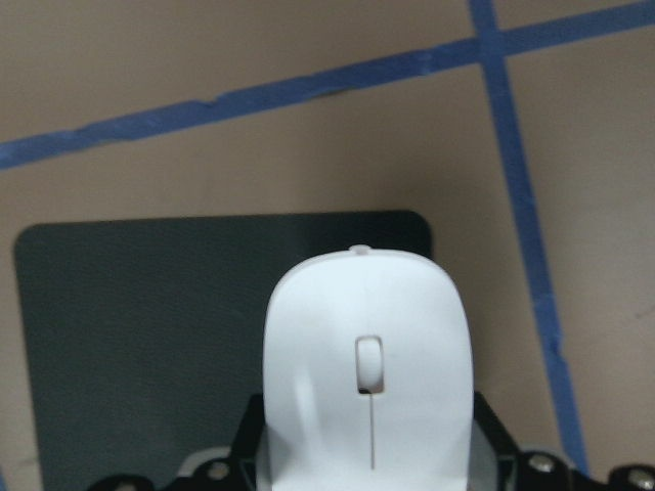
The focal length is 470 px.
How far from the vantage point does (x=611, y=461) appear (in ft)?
0.673

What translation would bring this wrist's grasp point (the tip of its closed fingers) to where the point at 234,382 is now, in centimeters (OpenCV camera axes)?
(-5.1, -0.4, 3.2)

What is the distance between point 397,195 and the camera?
0.617 feet

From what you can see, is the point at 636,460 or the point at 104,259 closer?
the point at 104,259

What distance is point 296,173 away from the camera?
0.185m

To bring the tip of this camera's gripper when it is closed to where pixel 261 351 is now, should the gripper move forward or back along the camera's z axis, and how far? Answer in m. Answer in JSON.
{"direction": "forward", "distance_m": 0.031}

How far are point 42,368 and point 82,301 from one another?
3.2 centimetres

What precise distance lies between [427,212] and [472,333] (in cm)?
5.4

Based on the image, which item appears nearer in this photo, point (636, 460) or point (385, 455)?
point (385, 455)

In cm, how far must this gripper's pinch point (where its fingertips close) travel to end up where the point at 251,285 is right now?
6.7

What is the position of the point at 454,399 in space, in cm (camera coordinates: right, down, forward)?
(3.4, 4.4, 13.2)

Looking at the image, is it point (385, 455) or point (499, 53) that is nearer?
point (385, 455)

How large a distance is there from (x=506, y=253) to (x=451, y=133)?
53 millimetres

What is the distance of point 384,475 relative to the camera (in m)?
0.132

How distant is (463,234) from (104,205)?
0.464 ft

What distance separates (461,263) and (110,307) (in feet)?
0.462

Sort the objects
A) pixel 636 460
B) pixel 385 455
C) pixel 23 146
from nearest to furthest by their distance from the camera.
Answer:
pixel 385 455 → pixel 23 146 → pixel 636 460

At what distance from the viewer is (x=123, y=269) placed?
18.4cm

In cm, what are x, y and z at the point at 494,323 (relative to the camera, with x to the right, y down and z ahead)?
(6.7, 3.4, 19.6)

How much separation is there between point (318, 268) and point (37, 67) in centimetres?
13.9

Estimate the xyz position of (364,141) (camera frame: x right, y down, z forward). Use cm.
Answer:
(1.2, -4.0, 18.6)

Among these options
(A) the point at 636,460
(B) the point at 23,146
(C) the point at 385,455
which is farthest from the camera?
(A) the point at 636,460

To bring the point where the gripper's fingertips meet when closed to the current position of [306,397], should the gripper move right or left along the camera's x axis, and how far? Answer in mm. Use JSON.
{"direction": "left", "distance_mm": 18}

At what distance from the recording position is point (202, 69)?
7.08 inches

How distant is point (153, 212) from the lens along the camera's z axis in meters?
0.184

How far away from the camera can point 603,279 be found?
19.7cm

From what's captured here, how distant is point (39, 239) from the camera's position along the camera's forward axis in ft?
0.597
